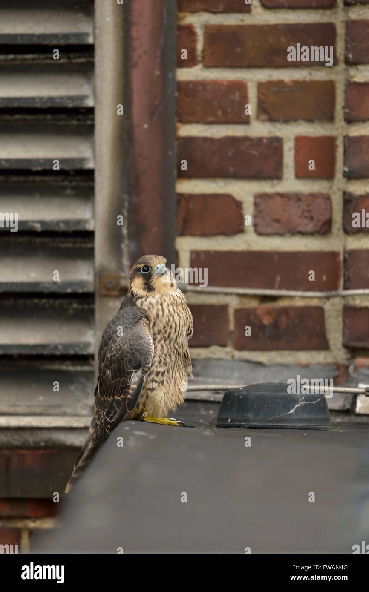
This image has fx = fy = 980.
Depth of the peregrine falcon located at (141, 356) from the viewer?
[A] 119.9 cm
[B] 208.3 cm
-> A
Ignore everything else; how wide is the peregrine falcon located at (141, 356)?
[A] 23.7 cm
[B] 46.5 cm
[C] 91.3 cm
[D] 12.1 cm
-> D
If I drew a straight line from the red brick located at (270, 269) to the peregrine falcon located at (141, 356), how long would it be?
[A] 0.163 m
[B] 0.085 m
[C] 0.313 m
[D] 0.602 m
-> C
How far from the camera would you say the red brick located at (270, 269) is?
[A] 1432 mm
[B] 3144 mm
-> A
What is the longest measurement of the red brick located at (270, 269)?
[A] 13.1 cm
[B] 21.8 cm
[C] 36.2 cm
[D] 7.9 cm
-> B
